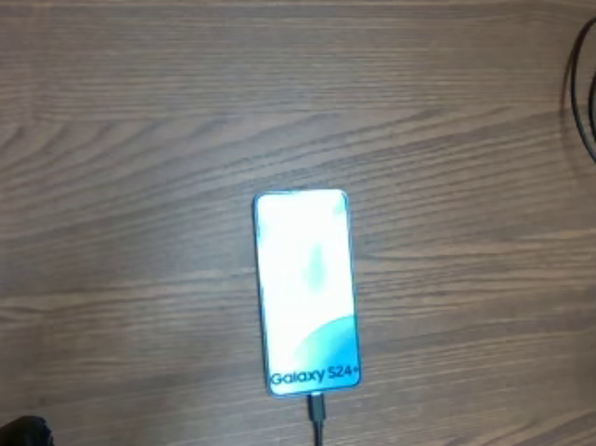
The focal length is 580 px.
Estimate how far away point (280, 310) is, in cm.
44.6
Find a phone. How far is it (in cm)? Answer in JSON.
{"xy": [303, 218], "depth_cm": 45.6}
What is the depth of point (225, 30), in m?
0.460
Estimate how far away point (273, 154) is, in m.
0.462
